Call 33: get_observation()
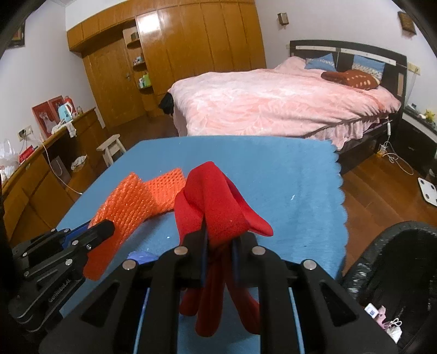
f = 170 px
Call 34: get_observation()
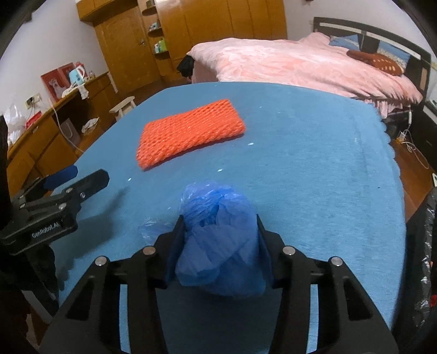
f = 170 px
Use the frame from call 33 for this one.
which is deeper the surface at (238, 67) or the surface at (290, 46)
The surface at (238, 67)
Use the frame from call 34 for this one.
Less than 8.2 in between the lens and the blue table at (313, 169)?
Yes
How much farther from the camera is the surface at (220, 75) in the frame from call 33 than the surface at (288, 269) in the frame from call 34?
54.2 in
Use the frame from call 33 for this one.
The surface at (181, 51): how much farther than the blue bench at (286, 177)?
Roughly 76.1 in
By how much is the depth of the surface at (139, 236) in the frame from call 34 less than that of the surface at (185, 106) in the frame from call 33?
21.1 in
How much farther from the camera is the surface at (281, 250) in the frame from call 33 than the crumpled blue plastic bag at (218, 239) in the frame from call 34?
3.8 in
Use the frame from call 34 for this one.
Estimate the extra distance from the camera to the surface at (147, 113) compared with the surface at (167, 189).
Roughly 6.4 in
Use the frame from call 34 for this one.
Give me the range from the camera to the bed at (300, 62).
Roughly 17.7 in
